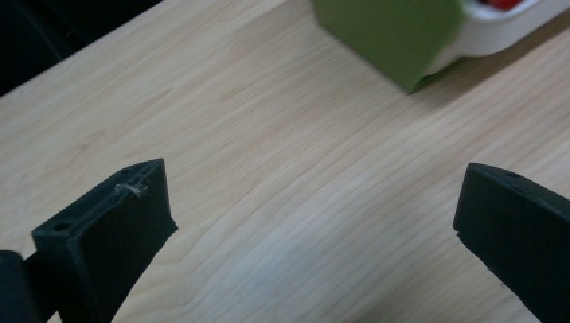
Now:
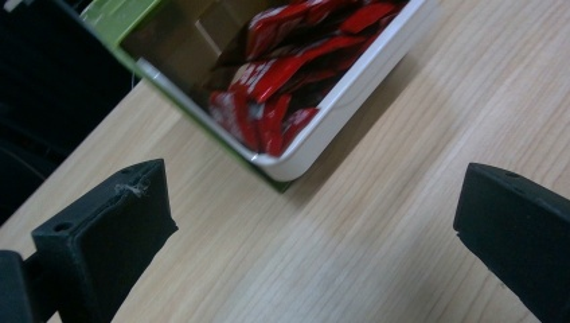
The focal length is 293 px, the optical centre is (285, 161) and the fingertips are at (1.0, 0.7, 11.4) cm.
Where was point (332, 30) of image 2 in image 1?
out of view
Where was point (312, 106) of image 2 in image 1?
out of view
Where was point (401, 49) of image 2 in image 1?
out of view
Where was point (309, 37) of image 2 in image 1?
out of view
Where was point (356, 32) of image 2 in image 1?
out of view
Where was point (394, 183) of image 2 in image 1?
[557, 107]
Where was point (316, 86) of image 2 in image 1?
out of view
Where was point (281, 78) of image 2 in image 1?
out of view
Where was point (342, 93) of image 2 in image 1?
out of view
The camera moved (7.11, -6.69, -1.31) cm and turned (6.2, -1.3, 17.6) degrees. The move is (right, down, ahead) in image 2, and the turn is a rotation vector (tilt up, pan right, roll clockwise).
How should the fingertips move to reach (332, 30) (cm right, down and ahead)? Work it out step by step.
Match in image 1: out of view, so can't triangulate
Depth by eye ≈ 13.7 cm
Right of the camera = (x − centre x) × depth / focal length = (332 − 285) × 13.7 / 293 = 2.2 cm
Down from the camera = (y − centre y) × depth / focal length = (30 − 161) × 13.7 / 293 = -6.1 cm
Offset = (right, down, depth) − fingertips = (2.2, -6.1, 13.7) − (1.0, 0.7, 11.4) = (1.2, -6.8, 2.3) cm
Between the fingers? no
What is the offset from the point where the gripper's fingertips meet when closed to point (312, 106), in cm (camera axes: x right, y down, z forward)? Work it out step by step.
Match in image 1: out of view, so can't triangulate
Depth by eye ≈ 13.9 cm
Right of the camera = (x − centre x) × depth / focal length = (312 − 285) × 13.9 / 293 = 1.3 cm
Down from the camera = (y − centre y) × depth / focal length = (106 − 161) × 13.9 / 293 = -2.6 cm
Offset = (right, down, depth) − fingertips = (1.3, -2.6, 13.9) − (1.0, 0.7, 11.4) = (0.3, -3.3, 2.5) cm
Between the fingers? no
